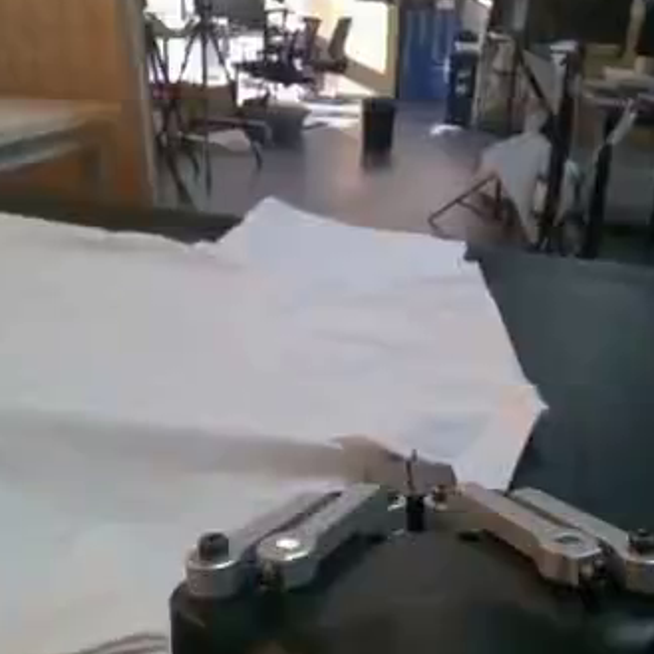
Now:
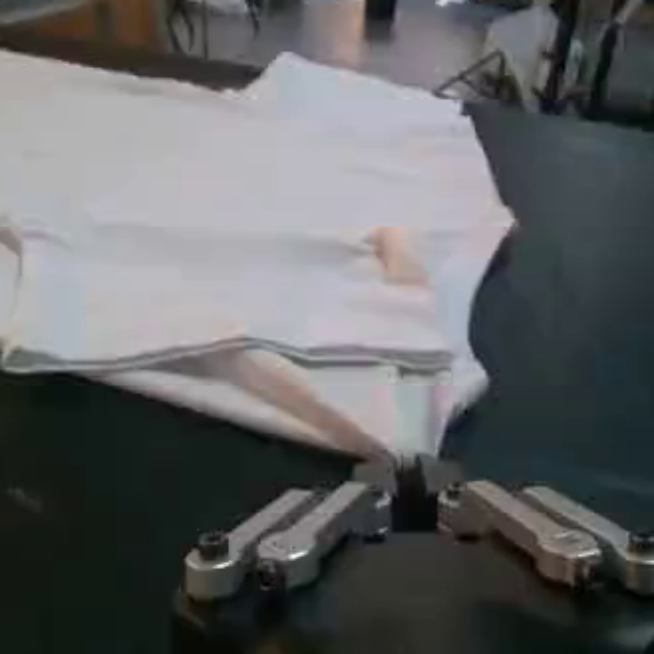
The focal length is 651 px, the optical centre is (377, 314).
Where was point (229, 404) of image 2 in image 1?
out of view
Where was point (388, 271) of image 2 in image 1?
hidden
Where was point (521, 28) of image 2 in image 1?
[514, 153]
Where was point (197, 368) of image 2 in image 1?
out of view
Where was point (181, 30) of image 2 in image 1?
[186, 168]
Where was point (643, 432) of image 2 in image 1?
out of view
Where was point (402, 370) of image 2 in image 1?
out of view
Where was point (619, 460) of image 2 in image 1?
out of view
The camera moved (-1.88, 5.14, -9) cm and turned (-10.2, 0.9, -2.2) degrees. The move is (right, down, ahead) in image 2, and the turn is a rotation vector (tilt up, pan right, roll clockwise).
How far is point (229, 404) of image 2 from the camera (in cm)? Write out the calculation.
Match in image 1: out of view, so can't triangulate
Depth ~ 25.1 cm
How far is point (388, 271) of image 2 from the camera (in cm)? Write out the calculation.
Match in image 1: hidden, so can't triangulate
Depth ~ 33.2 cm
